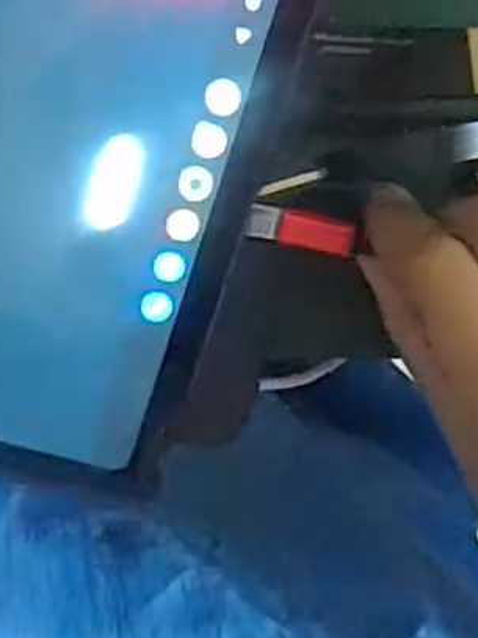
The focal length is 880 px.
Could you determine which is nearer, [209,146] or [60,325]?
[209,146]

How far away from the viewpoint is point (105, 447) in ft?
0.713

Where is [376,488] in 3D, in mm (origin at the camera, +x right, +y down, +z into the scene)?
(41, 50, 267)

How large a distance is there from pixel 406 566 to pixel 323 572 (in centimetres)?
2.6

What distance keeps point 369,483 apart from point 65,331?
0.344 ft

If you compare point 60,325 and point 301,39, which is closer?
point 301,39

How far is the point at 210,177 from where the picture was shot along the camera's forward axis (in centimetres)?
19.8

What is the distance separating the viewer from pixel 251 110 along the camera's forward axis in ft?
0.639

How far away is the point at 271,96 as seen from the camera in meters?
0.194

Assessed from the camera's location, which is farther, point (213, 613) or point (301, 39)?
point (213, 613)

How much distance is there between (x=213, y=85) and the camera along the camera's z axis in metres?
0.192

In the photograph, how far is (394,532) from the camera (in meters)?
0.259

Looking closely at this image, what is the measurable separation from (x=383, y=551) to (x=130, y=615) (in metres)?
0.078

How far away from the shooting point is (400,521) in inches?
10.31

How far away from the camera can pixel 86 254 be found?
0.724 feet

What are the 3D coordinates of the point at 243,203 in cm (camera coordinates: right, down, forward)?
(0.1, -2.7, 20.2)

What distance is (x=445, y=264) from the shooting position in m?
0.178

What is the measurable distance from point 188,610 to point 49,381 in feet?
0.206

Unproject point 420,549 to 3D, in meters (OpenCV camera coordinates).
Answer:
(0.052, 0.065, 0.257)

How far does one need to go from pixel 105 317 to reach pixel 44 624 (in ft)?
0.227
